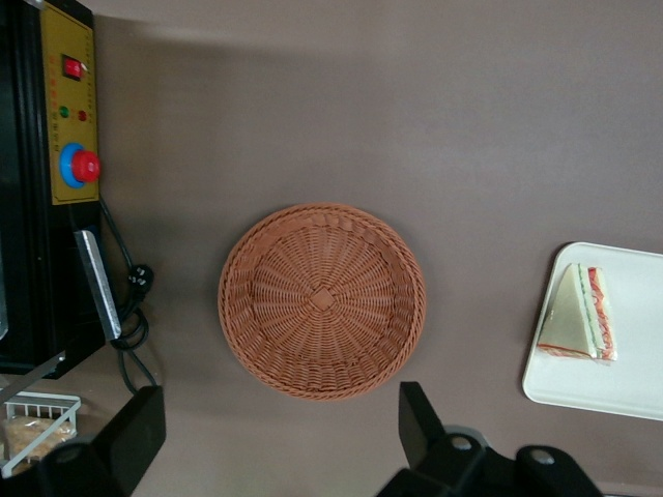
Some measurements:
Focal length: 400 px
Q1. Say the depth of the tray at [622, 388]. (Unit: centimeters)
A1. 64.3 cm

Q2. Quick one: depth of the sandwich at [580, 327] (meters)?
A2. 0.547 m

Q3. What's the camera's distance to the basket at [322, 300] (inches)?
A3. 24.0 in

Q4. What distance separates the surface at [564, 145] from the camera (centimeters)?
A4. 57.2 cm

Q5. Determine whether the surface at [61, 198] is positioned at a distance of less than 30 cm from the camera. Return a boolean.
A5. false

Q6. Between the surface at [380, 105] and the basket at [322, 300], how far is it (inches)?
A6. 11.7 in

